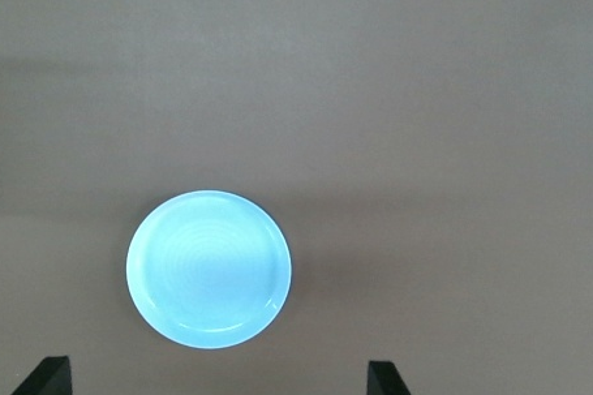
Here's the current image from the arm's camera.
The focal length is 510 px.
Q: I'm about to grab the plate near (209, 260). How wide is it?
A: 18.6 centimetres
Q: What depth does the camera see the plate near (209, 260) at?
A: 58.0 centimetres
